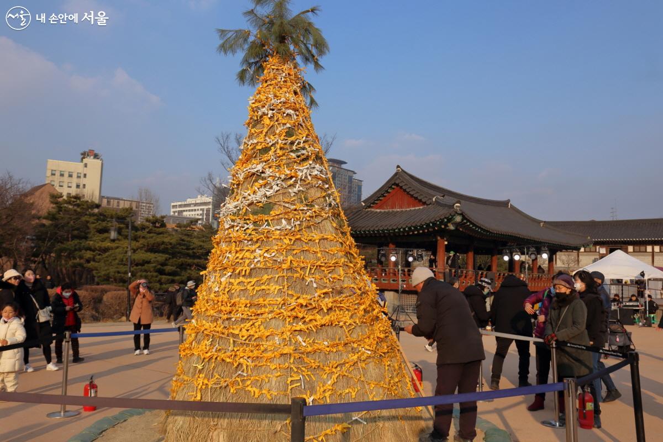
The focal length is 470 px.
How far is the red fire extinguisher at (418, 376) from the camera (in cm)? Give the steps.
Opposite edges: (415, 363), (418, 391)
Physical span: about 34.7 cm
Span in the image = sqrt((418 - 415)^2 + (391 - 363)^2) = 28 px
Depth = focal length * physical span / span in the image = 470 * 34.7 / 28 = 582.5 cm
